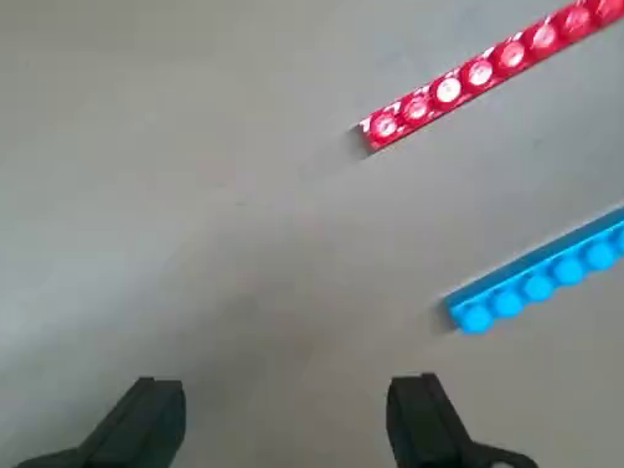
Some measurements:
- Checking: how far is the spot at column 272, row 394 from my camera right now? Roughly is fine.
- 51 cm.
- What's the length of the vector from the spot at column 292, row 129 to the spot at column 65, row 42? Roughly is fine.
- 24 cm.
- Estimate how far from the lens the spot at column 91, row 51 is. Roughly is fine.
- 47 cm.
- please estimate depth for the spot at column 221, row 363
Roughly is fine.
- 51 cm.
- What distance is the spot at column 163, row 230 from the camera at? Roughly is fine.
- 49 cm.
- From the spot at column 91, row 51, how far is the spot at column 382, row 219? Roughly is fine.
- 33 cm.
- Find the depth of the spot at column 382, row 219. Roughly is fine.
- 48 cm.
